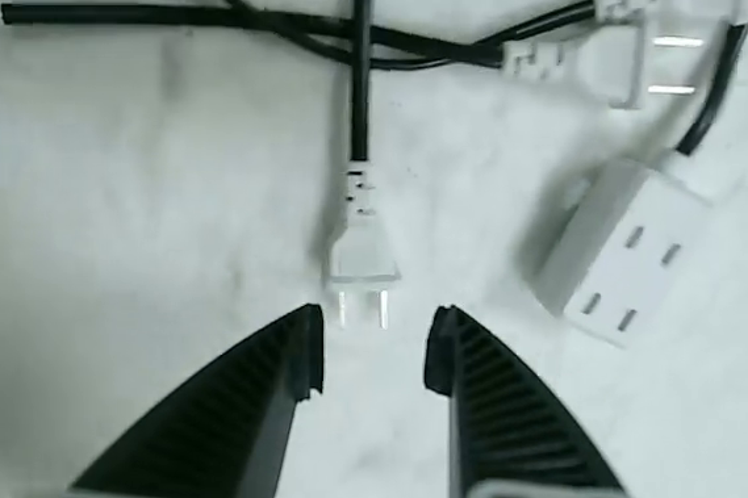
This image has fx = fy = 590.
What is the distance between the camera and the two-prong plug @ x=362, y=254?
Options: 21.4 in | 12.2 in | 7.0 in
7.0 in

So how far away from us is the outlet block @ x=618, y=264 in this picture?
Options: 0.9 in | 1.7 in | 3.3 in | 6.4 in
6.4 in

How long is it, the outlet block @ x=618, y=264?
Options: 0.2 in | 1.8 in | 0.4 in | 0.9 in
1.8 in

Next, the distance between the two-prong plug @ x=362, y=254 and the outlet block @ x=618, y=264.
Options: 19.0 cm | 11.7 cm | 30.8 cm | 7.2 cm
7.2 cm

